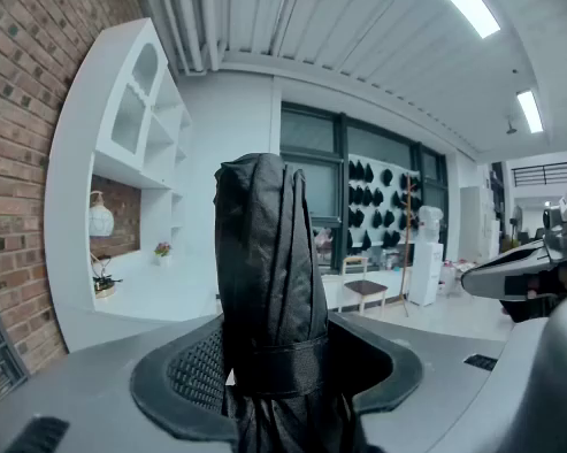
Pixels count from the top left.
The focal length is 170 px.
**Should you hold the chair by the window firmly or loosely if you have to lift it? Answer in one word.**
Firmly

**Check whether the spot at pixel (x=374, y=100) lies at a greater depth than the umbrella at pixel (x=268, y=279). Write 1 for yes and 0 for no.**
1

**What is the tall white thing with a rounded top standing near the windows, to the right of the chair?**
It looks like a water dispenser with a bottle on top.

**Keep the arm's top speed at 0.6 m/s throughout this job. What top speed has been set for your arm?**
The arm's top speed is set to 0.6 m/s.

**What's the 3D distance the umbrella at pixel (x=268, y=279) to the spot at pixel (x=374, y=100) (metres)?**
2.71 metres

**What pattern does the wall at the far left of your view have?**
Reddish-brown brickwork

